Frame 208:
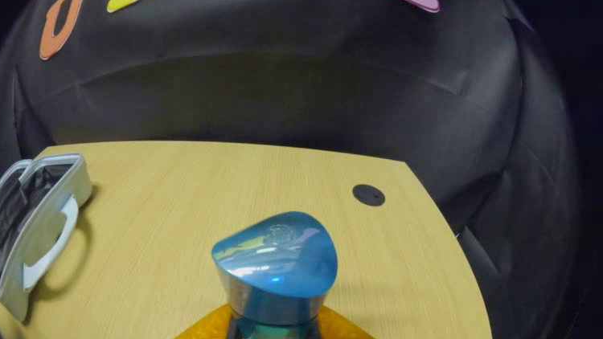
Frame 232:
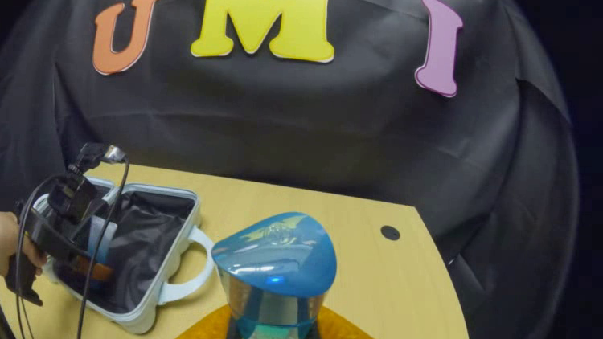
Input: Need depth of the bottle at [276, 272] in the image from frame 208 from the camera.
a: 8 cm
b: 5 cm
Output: a: 8 cm
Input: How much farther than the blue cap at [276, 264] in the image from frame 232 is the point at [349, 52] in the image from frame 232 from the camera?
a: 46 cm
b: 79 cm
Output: a: 46 cm
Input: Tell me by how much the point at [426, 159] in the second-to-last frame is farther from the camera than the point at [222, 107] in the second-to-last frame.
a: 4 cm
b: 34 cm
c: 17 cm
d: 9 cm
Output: d: 9 cm
